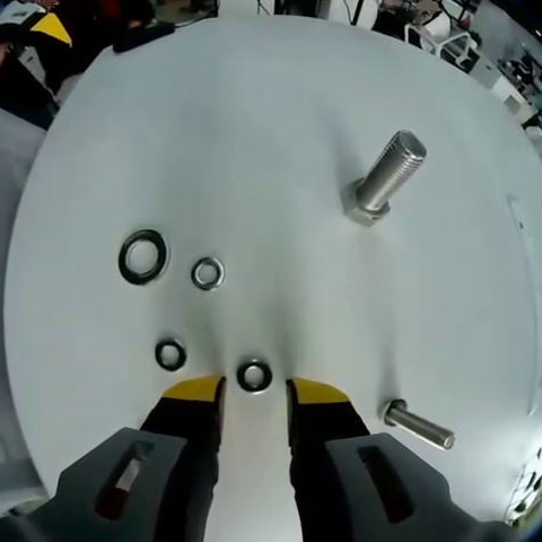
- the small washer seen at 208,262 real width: 0.019 meters
